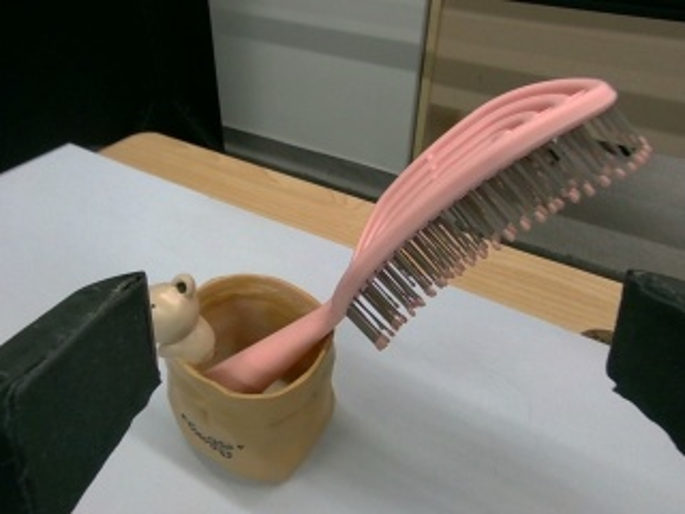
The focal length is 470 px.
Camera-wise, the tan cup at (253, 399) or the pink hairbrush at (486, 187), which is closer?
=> The pink hairbrush
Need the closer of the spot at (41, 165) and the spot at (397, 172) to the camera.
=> The spot at (41, 165)
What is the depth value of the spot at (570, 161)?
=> 0.136 m
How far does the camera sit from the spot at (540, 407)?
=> 0.268 m
